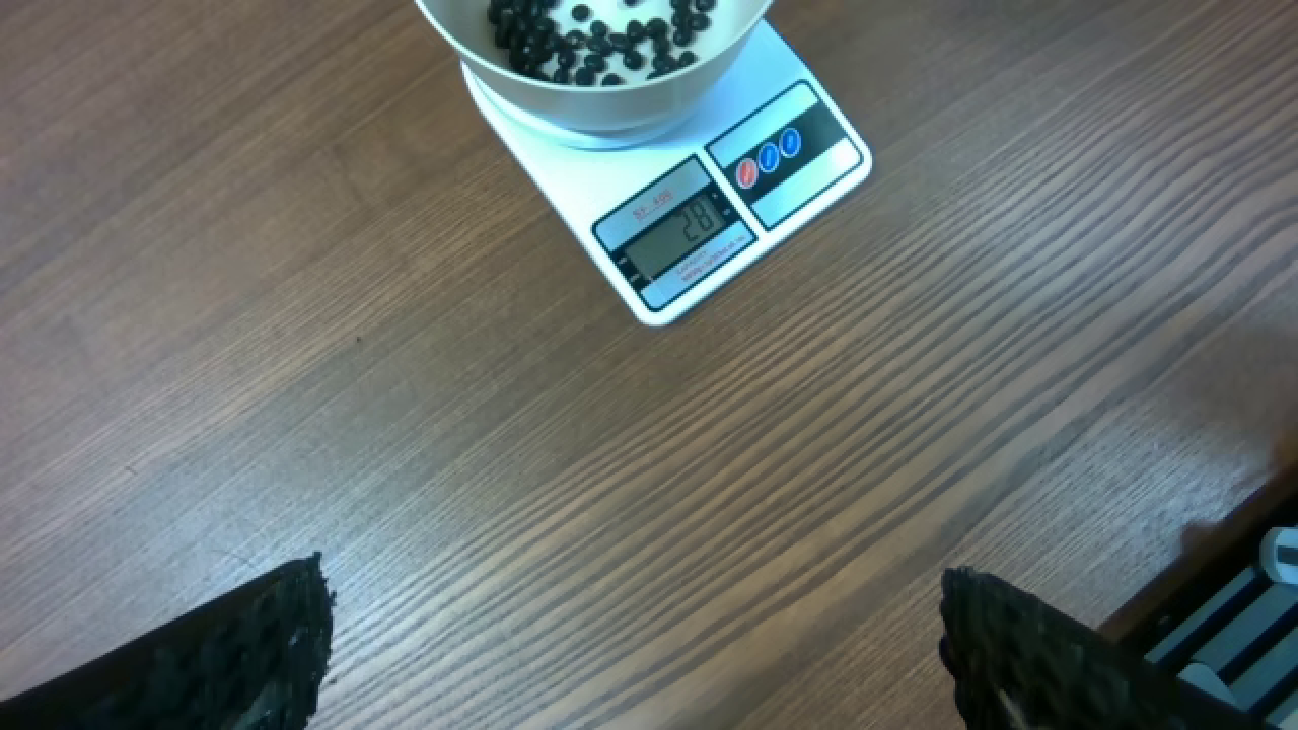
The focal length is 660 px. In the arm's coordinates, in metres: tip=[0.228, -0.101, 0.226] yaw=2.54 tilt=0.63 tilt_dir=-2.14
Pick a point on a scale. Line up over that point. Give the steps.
Scale: pixel (698, 224)
Where the gripper would land: (658, 518)
Offset right in the image ≈ 0.019 m
Offset up in the image ≈ 0.146 m
Image right, in the arm's axes = (cos(yaw), sin(yaw)) = (cos(2.54), sin(2.54)) = (-0.824, 0.566)
Image up, in the arm's axes = (-sin(yaw), cos(yaw)) = (-0.566, -0.824)
Move = offset right × image right + offset up × image up = 0.019 × (-0.824, 0.566) + 0.146 × (-0.566, -0.824) = (-0.098, -0.110) m
Goal = tip + move = (0.228, -0.101) + (-0.098, -0.110) = (0.130, -0.211) m
Distance to move = √((-0.098)² + (-0.110)²) = 0.147 m
Lined up already (within 0.02 m)? 0.147 ≥ 0.02, so no
